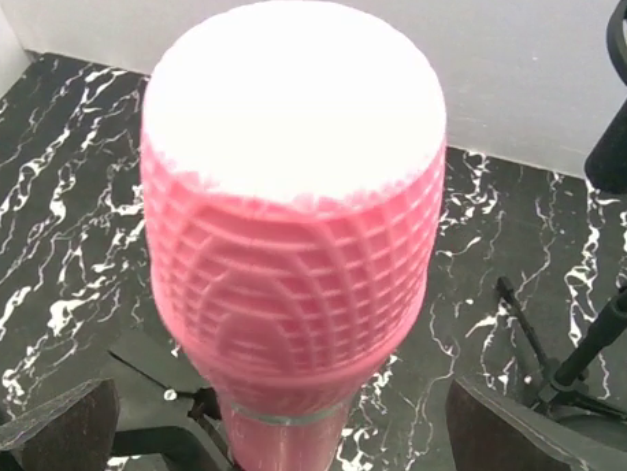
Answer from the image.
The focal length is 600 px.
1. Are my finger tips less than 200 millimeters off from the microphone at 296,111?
yes
